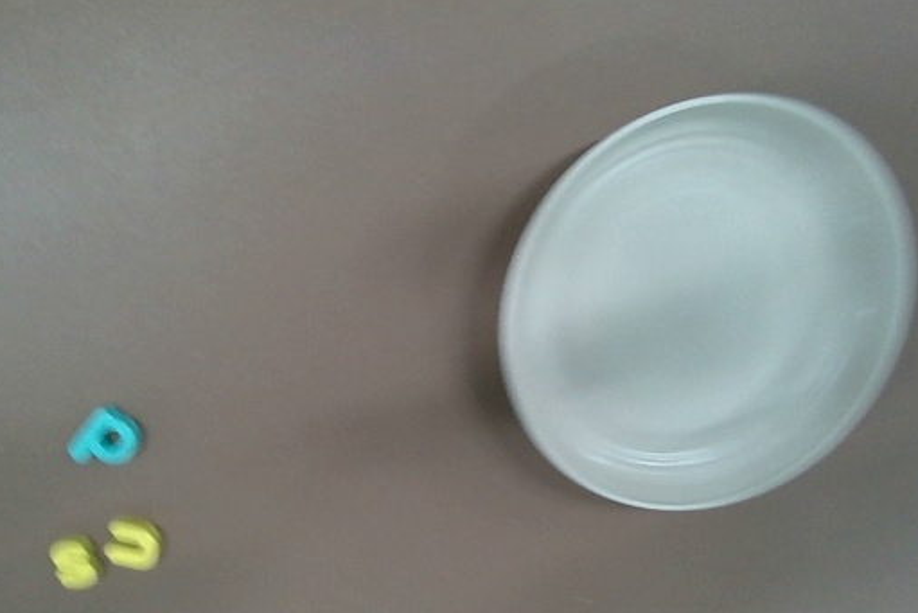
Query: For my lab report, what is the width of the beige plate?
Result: 20.2 cm
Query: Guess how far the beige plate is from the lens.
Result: 34.4 cm
